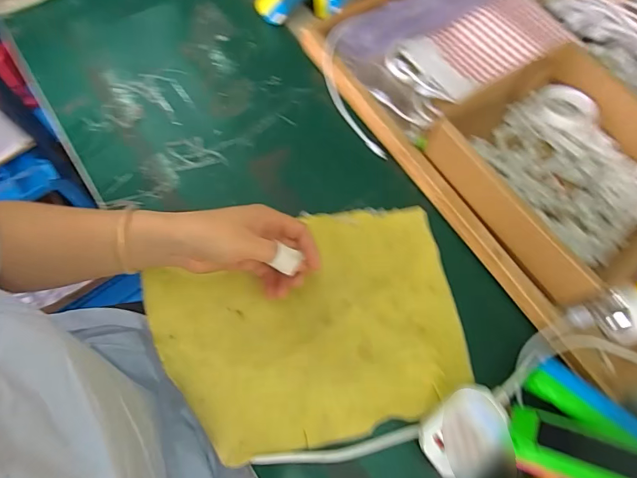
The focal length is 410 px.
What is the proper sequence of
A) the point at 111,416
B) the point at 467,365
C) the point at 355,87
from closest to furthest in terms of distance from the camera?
the point at 111,416 → the point at 467,365 → the point at 355,87

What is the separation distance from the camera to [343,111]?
18.71 inches

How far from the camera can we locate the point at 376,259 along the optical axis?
16.40 inches

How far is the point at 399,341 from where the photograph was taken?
0.39 metres

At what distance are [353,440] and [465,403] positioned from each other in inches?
3.98

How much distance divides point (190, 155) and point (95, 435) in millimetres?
287

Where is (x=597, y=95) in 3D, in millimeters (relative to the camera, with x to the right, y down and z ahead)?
(308, -158, 456)

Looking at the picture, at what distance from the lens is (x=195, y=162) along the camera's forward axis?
0.45 metres

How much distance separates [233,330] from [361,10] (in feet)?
1.35

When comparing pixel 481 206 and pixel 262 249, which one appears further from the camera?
pixel 481 206

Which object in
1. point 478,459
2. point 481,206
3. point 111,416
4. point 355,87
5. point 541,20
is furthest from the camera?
point 541,20

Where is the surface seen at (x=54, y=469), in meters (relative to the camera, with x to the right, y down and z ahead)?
(-0.146, 0.127, 0.224)

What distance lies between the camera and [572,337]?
1.236 feet

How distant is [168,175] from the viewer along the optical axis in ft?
1.45

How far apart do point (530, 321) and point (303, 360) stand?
218mm

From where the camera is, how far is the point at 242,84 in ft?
1.59

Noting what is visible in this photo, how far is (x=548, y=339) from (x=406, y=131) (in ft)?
0.83

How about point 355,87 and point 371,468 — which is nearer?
point 371,468

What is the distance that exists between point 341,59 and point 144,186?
0.872 feet

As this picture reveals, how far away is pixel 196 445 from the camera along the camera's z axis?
456 millimetres

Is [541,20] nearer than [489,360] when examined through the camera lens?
No

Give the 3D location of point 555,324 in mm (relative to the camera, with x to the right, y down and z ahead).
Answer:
(219, 79, 381)

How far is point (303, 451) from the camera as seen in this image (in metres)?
0.35
